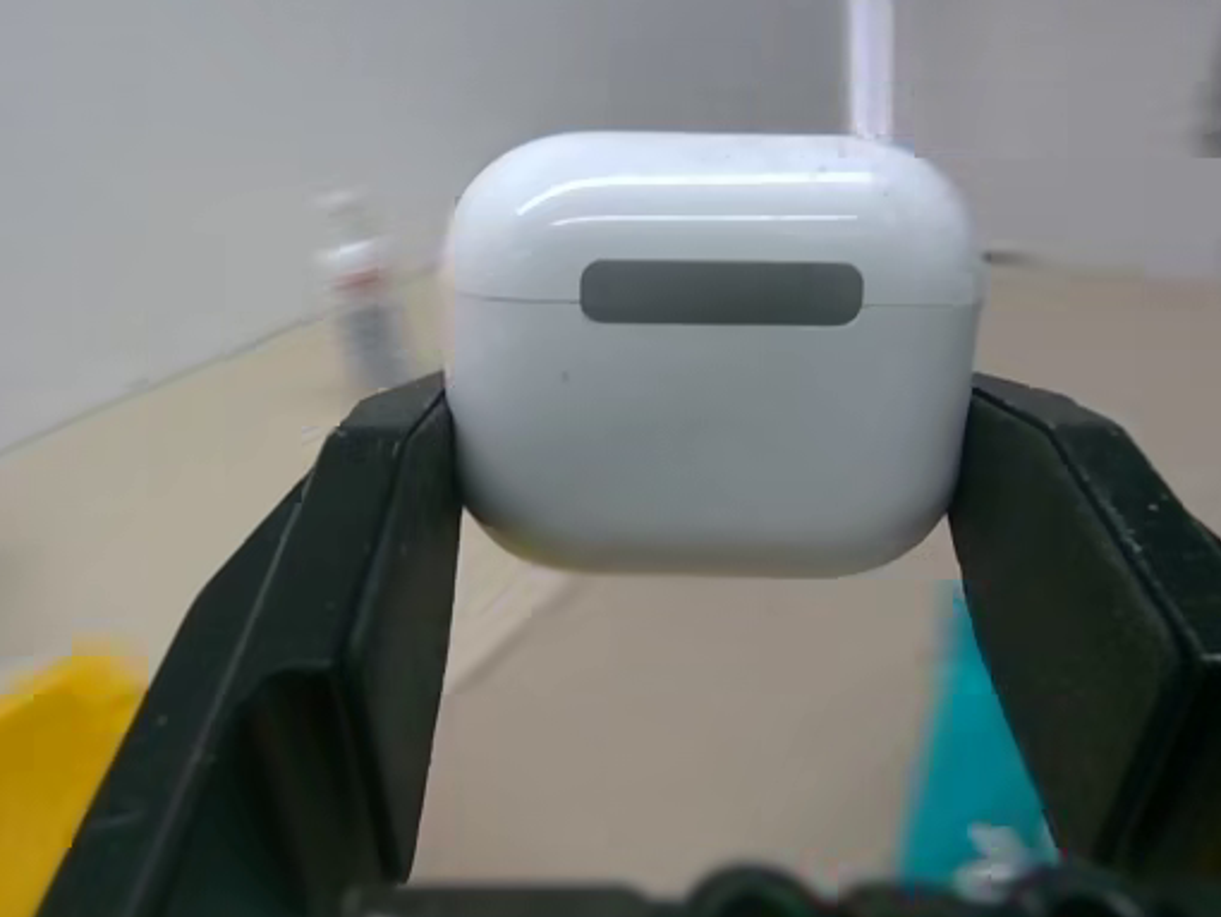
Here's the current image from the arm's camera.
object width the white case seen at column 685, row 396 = 4.7 centimetres
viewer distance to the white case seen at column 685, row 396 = 8.3 centimetres
